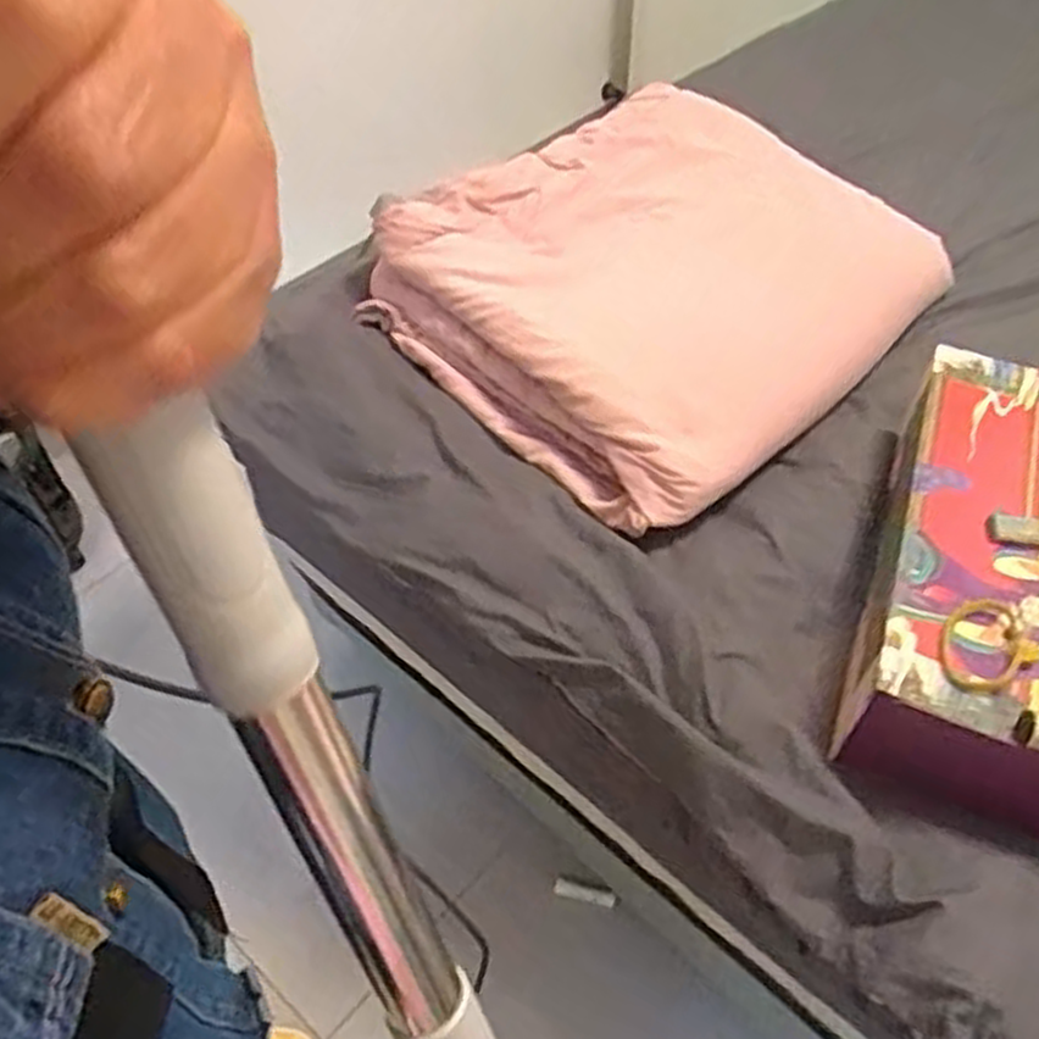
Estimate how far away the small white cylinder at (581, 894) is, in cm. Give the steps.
Opposite edges: (553, 884), (619, 900)
Real size ≈ 8.6 cm
Size in the image = sqrt((619 - 553)^2 + (900 - 884)^2) = 68 px
Focal length ≈ 950 px
Depth = focal length * real size / size in the image = 950 * 8.6 / 68 = 120.1 cm
